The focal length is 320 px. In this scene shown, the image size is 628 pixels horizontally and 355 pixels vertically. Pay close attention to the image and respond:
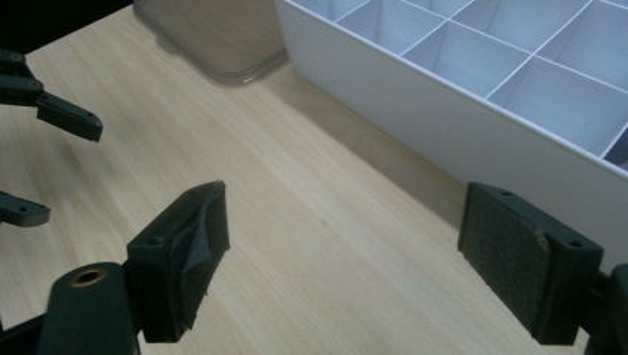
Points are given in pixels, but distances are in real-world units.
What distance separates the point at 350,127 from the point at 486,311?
153 millimetres

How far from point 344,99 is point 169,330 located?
0.717 feet

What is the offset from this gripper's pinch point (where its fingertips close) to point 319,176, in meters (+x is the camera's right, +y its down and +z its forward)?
(-0.005, -0.007, 0.121)

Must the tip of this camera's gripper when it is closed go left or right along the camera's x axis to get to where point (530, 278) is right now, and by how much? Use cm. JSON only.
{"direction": "right", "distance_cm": 3.9}

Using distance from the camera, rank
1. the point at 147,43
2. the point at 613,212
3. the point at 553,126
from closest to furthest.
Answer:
the point at 613,212 < the point at 553,126 < the point at 147,43

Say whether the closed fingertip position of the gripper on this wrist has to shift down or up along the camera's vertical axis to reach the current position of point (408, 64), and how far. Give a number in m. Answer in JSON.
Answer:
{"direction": "up", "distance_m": 0.067}

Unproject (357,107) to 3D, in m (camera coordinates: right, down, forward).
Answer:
(0.034, -0.054, 0.247)

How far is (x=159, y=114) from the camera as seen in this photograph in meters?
0.286

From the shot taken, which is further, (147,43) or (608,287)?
(147,43)

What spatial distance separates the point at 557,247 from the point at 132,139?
0.294 m

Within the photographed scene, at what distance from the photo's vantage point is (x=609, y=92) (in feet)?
0.594

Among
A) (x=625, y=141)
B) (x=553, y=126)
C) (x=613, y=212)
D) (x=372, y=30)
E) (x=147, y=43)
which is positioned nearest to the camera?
(x=613, y=212)

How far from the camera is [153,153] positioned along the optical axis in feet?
0.859

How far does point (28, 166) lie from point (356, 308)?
0.944 ft

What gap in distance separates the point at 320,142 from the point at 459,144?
0.335ft

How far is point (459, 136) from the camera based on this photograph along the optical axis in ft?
0.594

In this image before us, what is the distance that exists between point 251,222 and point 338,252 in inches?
2.47

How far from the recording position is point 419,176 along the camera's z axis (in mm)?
225

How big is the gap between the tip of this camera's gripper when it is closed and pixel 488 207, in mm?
46

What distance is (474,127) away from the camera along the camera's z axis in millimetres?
168

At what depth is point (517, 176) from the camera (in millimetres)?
168

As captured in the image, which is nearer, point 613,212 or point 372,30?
point 613,212

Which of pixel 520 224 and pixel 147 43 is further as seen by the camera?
pixel 147 43

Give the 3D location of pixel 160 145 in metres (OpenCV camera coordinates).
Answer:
(-0.126, -0.026, 0.266)

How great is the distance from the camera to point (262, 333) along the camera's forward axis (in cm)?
18.2

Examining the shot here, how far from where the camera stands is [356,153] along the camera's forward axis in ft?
0.792

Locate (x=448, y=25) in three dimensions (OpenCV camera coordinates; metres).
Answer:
(0.096, -0.108, 0.229)
